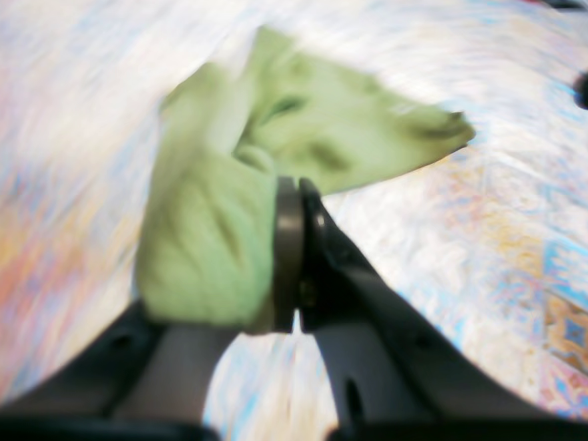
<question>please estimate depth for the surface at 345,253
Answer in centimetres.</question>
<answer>Close to 9.1 centimetres.</answer>
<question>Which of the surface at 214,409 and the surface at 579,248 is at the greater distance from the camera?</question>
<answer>The surface at 579,248 sits farther back.</answer>
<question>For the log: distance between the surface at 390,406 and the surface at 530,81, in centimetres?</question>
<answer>Somewhere around 82.1 centimetres.</answer>
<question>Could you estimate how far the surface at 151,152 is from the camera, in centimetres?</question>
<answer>42.4 centimetres.</answer>
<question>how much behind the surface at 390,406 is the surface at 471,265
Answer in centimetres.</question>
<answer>39.8 centimetres more distance.</answer>
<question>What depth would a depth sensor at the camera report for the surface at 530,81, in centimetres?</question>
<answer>The depth is 70.0 centimetres.</answer>
